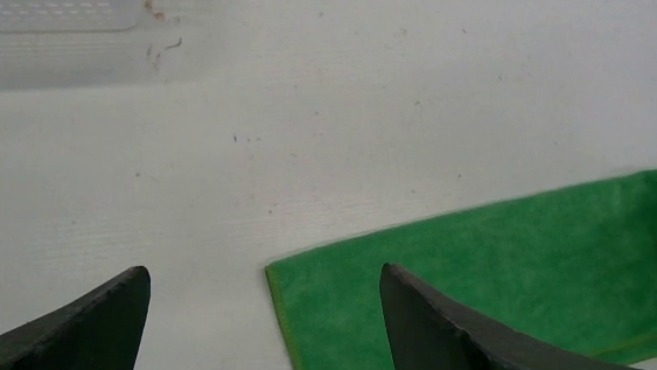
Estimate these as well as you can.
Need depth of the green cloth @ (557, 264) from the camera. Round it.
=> 0.37 metres.
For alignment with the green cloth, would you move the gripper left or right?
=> Right.
